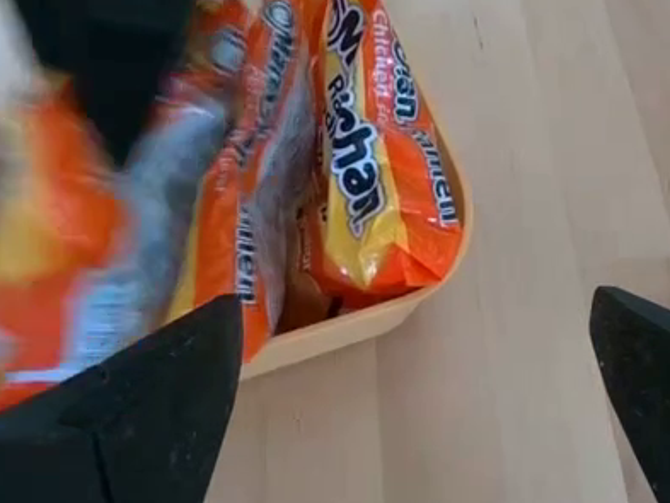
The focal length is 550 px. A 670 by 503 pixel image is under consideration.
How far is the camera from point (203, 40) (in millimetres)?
169

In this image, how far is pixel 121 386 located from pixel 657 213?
25.5 centimetres

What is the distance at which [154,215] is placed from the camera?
0.489ft

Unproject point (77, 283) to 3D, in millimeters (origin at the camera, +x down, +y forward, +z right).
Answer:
(8, 141, -64)

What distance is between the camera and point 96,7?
12.0 centimetres

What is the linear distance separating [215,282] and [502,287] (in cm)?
14.6

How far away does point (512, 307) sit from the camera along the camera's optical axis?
24.3 centimetres

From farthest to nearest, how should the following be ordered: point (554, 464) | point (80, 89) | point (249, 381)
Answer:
point (249, 381)
point (554, 464)
point (80, 89)

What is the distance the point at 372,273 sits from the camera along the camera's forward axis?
0.541ft

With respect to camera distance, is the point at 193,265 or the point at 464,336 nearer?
the point at 193,265

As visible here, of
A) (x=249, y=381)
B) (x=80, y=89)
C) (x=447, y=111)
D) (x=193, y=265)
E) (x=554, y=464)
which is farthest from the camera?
(x=447, y=111)

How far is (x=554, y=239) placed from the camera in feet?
0.828

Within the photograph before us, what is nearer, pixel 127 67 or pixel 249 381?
pixel 127 67

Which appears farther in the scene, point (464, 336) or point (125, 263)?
point (464, 336)

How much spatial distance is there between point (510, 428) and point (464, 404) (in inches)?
0.79

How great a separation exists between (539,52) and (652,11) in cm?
7.1

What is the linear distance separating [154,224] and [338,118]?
0.065m

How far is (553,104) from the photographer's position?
0.281 meters

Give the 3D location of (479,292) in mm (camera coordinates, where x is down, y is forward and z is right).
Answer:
(18, 247, 65)

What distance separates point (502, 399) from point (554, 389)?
2.2cm

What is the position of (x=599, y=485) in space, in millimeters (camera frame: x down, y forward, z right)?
(90, 212, 102)

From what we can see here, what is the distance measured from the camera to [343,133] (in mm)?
171

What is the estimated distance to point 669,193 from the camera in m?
0.255
